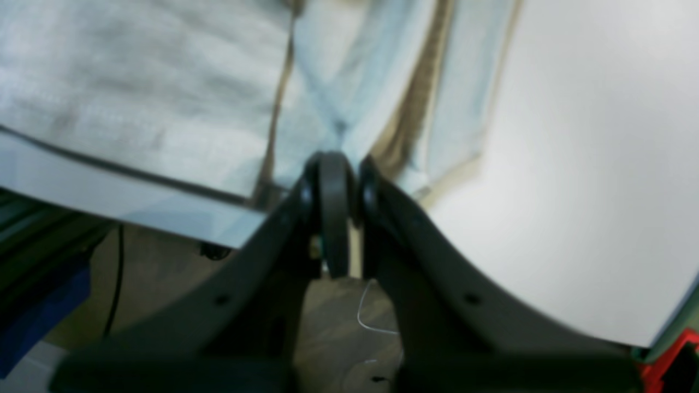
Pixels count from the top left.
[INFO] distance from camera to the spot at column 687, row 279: 14.1 centimeters.
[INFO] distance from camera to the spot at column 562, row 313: 14.4 centimeters.
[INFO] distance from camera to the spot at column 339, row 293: 99.7 centimeters.
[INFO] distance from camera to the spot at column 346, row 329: 105.2 centimeters.
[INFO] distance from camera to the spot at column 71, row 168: 10.3 centimeters.
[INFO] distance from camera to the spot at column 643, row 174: 11.9 centimeters.
